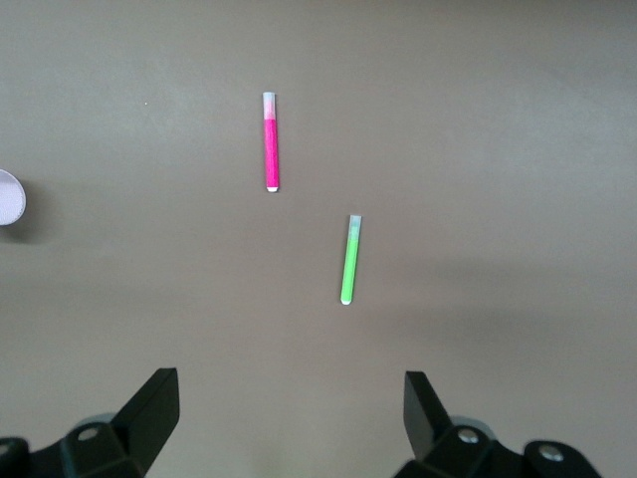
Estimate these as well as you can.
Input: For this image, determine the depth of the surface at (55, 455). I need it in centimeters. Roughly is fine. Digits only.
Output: 10
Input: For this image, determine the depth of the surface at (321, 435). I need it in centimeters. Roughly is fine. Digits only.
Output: 62
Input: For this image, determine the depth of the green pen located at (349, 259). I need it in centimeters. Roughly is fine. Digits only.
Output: 56
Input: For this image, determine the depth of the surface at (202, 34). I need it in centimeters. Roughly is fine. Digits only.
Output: 51
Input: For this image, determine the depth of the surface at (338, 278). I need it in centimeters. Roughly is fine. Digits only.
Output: 57
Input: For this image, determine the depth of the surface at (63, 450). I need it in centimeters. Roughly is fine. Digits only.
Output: 10
